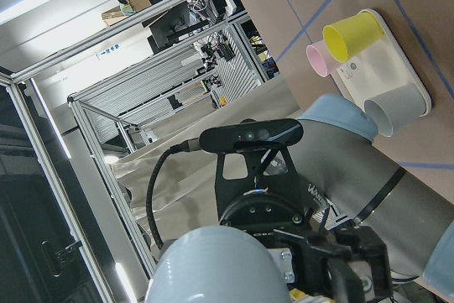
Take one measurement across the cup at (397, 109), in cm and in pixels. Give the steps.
Physical size ≈ 6.4 cm
Opposite edges: (385, 92), (407, 123)
Size in pixels = √((407 - 385)² + (123 - 92)²) = 38 px
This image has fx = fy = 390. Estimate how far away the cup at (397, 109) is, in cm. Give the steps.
Depth = focal length · physical size / size in pixels = 390 · 6.4 / 38 = 65.7 cm
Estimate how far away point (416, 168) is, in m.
0.825
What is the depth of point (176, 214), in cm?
194.1
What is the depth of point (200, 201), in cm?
194.0
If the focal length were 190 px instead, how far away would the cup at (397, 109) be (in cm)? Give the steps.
Depth = focal length · physical size / size in pixels = 190 · 6.4 / 38 = 32.0 cm
